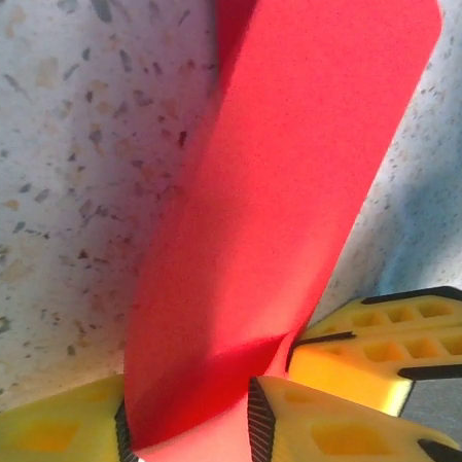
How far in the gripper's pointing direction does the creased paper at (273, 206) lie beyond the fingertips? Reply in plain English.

The creased paper at (273, 206) is 33 millimetres ahead.

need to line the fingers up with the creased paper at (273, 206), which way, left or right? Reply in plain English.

Easy: right.

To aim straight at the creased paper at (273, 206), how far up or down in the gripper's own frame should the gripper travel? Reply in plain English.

Roughly 34 millimetres up.

